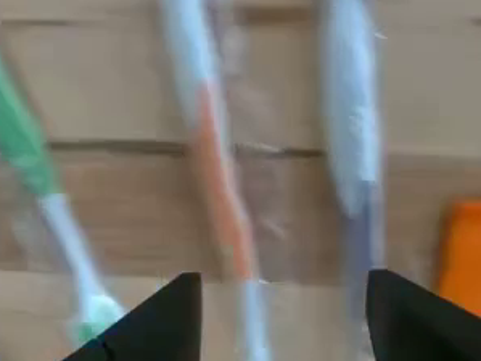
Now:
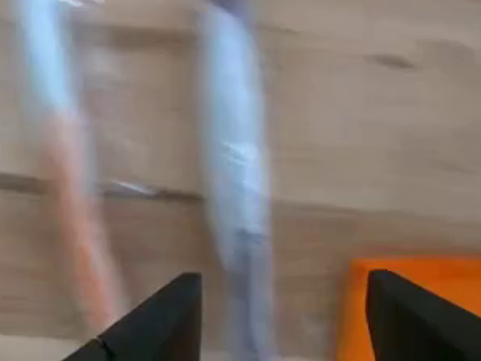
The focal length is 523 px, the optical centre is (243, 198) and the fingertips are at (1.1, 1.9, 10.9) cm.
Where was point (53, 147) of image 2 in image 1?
[196, 117]
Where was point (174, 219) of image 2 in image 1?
[300, 174]
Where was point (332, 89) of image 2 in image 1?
[439, 50]
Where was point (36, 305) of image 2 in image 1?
[186, 252]
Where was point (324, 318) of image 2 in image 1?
[429, 253]
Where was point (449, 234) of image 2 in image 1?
out of view
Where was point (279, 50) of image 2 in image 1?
[392, 19]
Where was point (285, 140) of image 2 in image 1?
[395, 98]
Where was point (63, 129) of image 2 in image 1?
[204, 101]
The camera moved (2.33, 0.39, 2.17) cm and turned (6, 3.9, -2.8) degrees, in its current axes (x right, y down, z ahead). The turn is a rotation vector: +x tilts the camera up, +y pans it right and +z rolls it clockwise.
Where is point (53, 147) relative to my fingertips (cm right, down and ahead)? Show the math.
Same point in image 1: (196, 117)
Lens distortion: small
Without the rotation = (196, 117) rotated by (-6, -3.9, 2.8) degrees = (163, 169)
Shift in x = 163 - 53 = 110 px
Pixels from centre = 163 - 243 = -80 px
Depth = (focal length * move right - pixels from centre * move ahead) / shift = (523 * 2.33 - (-80) * 2.17) / 110 = (1218.59 - (-173.6)) / 110 = 1392.19 / 110 = 12.7 cm
Right of the camera = (x - centre x) * depth / focal length = (53 - 243) * 12.7 / 523 = -4.6 cm
Down from the camera = (y - centre y) * depth / focal length = (147 - 198) * 12.7 / 523 = -1.2 cm
From the fingertips = (right, down, depth) - fingertips = (-4.6, -1.2, 12.7) - (1.1, 1.9, 10.9) = (-5.7, -3.1, 1.8) cm
Between the fingers? no
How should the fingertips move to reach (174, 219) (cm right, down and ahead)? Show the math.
Same point in image 1: (300, 174)
Lens distortion: small
Without the rotation = (300, 174) rotated by (-6, -3.9, 2.8) degrees = (264, 231)
Shift in x = 264 - 174 = 90 px
Pixels from centre = 264 - 243 = 21 px
Depth = (focal length * move right - pixels from centre * move ahead) / shift = (523 * 2.33 - 21 * 2.17) / 90 = (1218.59 - 45.57) / 90 = 1173.02 / 90 = 13.0 cm
Right of the camera = (x - centre x) * depth / focal length = (174 - 243) * 13.0 / 523 = -1.7 cm
Down from the camera = (y - centre y) * depth / focal length = (219 - 198) * 13.0 / 523 = 0.5 cm
From the fingertips = (right, down, depth) - fingertips = (-1.7, 0.5, 13.0) - (1.1, 1.9, 10.9) = (-2.8, -1.4, 2.1) cm
Between the fingers? no
